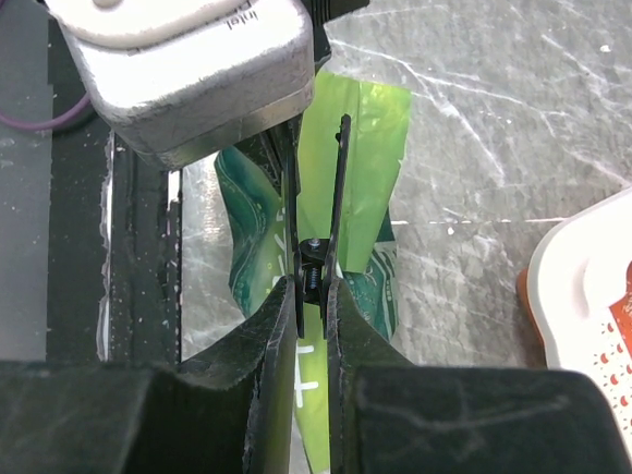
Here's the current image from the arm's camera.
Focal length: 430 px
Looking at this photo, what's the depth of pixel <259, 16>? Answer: 74 millimetres
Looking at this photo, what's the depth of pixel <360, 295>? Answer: 280 millimetres
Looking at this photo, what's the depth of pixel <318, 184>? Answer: 229 millimetres
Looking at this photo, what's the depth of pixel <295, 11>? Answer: 74 millimetres
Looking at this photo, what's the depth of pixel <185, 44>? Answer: 73 millimetres
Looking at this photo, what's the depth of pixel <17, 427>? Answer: 32 millimetres
